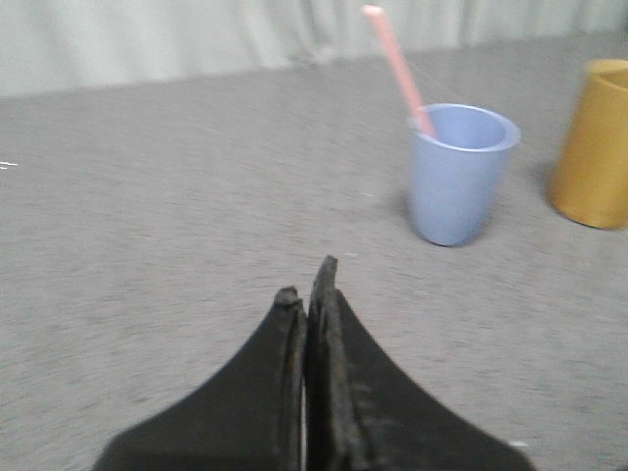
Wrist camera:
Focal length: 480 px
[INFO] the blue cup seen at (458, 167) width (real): 71 mm
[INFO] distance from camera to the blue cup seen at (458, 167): 366 mm
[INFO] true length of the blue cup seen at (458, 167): 119 mm
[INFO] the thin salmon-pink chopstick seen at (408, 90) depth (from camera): 346 mm
